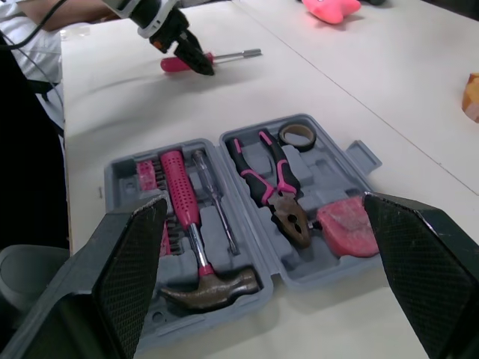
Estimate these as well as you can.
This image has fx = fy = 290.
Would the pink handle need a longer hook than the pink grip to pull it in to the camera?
yes
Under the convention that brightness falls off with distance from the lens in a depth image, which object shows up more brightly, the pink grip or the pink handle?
the pink grip
